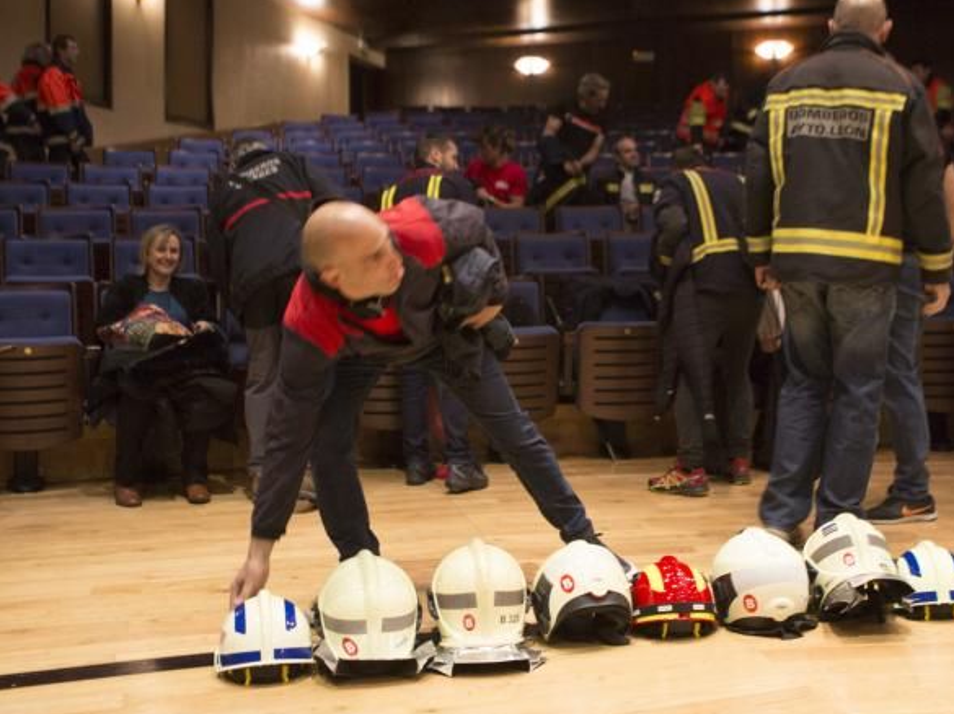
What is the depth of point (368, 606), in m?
2.336
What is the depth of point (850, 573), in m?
2.602
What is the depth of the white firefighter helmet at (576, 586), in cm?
251.2
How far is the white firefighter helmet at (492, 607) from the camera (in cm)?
243.2
